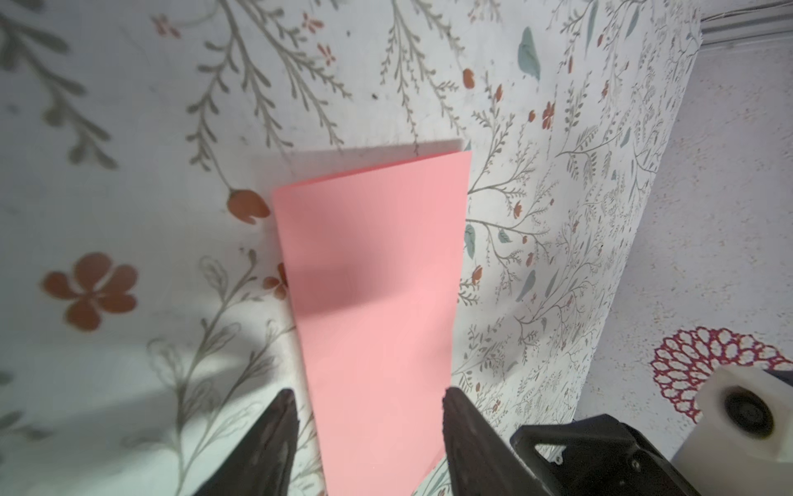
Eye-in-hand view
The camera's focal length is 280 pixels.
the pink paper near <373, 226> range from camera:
4.3 in
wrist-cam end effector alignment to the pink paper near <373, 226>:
0.0 in right and 1.8 in up
